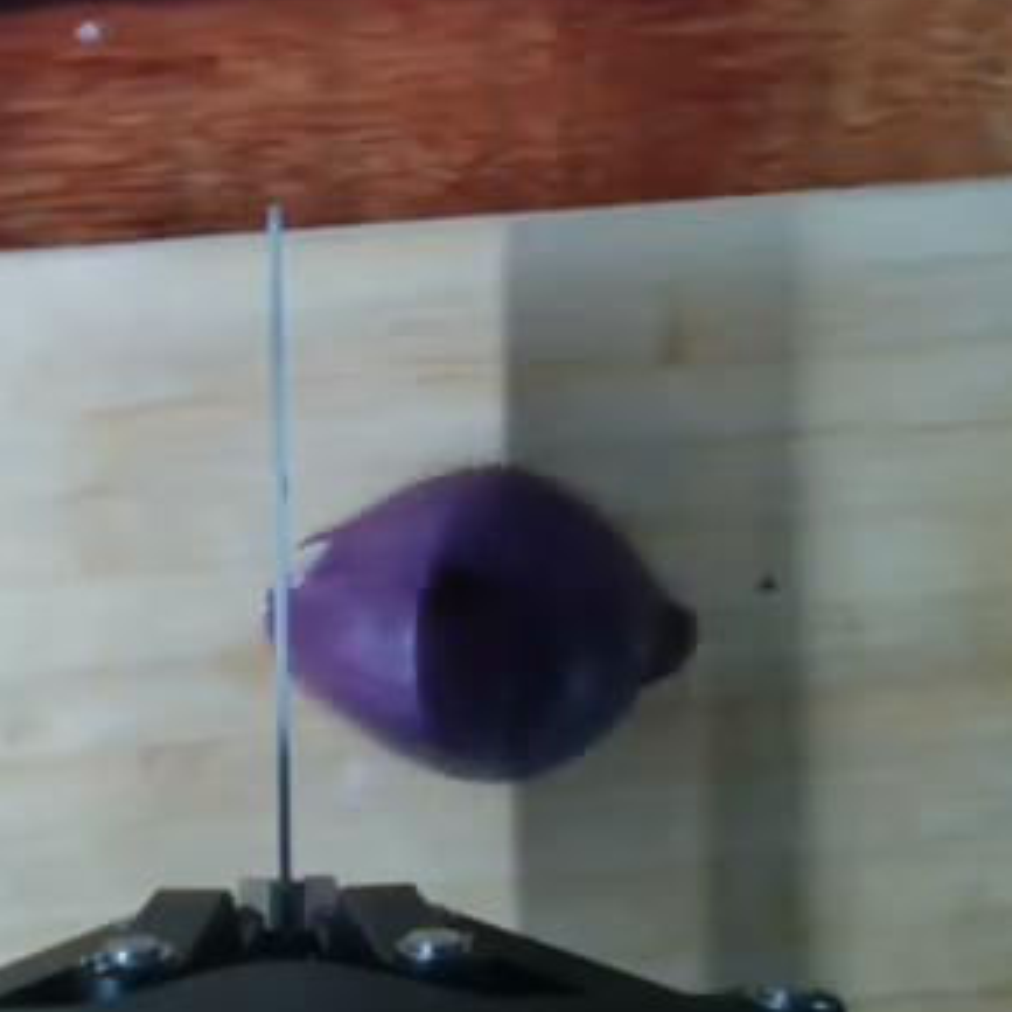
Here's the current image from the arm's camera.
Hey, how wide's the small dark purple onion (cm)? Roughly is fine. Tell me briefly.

That'd be about 7 cm.

